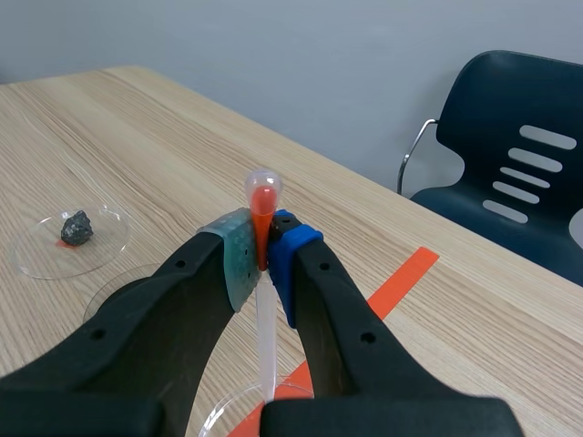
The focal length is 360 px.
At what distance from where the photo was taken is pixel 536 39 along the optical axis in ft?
2.384

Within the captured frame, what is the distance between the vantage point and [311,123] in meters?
0.973

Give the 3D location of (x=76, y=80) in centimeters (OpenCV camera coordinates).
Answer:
(-38.7, -24.0, 61.8)

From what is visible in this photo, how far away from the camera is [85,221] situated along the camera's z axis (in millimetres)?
314

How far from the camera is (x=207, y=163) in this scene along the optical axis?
0.437 m

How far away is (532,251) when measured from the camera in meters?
0.798

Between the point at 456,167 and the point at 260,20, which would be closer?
the point at 260,20

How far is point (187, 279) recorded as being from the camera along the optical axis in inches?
2.98

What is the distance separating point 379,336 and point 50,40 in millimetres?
1207

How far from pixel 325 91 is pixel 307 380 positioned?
803 mm

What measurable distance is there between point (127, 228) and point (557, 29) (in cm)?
87.1

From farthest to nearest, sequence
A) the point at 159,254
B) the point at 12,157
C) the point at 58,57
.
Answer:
1. the point at 58,57
2. the point at 12,157
3. the point at 159,254

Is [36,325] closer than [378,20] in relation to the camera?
Yes

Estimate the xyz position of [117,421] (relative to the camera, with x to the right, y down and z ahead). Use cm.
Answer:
(-2.2, 2.5, 4.2)

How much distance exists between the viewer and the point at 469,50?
77.1 cm

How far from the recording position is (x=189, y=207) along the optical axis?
0.367 metres

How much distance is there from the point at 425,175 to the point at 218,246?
38.93 inches
